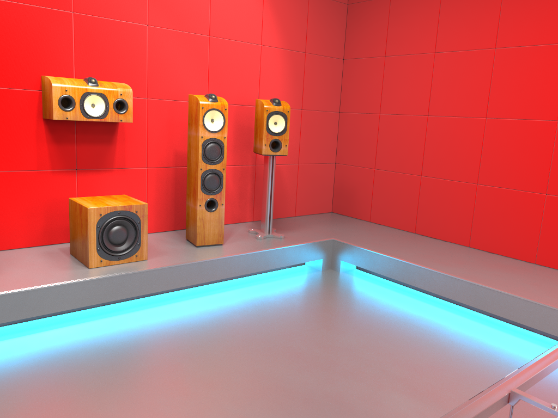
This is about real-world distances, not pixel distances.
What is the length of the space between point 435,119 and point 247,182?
64.6 inches

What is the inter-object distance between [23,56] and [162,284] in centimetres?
162

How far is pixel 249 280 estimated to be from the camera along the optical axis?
3.50 m

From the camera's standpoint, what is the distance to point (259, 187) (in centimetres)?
426

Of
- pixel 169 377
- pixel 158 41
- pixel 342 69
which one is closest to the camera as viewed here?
pixel 169 377

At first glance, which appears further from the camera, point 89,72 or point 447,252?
point 447,252

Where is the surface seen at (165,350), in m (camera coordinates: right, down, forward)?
(-0.56, 0.71, 2.40)

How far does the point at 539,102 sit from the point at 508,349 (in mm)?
1732

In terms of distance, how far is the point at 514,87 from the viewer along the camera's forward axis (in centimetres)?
344

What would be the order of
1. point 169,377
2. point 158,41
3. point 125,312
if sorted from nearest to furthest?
1. point 169,377
2. point 125,312
3. point 158,41

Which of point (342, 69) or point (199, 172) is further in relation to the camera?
point (342, 69)

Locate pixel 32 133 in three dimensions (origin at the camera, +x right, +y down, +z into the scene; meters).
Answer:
(-1.54, -0.48, 3.03)

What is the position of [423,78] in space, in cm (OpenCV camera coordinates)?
(119, -108, 399)

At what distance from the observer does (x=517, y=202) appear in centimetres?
348

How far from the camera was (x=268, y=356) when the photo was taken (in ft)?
7.89

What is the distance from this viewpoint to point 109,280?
8.83ft

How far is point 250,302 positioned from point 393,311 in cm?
91

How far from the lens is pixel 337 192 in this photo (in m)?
4.84

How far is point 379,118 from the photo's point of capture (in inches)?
172

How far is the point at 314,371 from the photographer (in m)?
2.28

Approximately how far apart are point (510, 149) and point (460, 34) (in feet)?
3.21

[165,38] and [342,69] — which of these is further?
[342,69]

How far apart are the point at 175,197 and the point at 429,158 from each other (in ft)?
6.87
